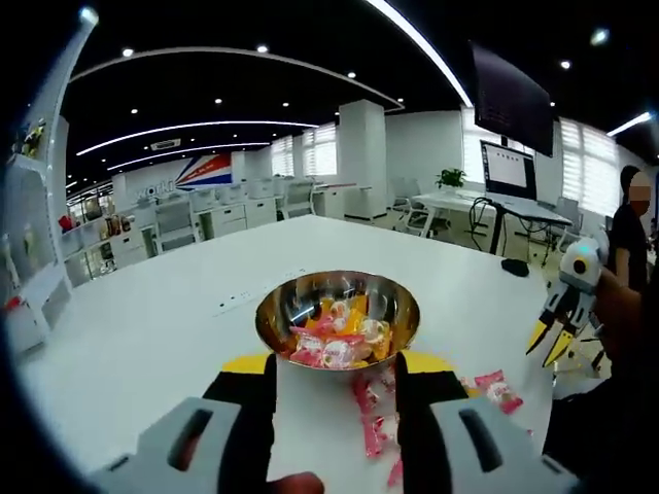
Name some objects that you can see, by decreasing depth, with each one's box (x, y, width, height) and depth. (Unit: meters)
white cabinet: [313, 189, 32, 30]; 3.027 m
office chair: [280, 179, 36, 40]; 2.709 m
office chair: [391, 178, 59, 58]; 2.450 m
green potted plant: [436, 169, 29, 19]; 2.414 m
white cabinet: [245, 198, 31, 30]; 2.364 m
white cabinet: [210, 204, 37, 34]; 2.098 m
white desk: [413, 190, 158, 64]; 1.990 m
black monitor: [481, 140, 55, 61]; 0.667 m
black computer mouse: [501, 258, 28, 19]; 0.465 m
shiny metal bowl: [255, 271, 165, 97]; 0.317 m

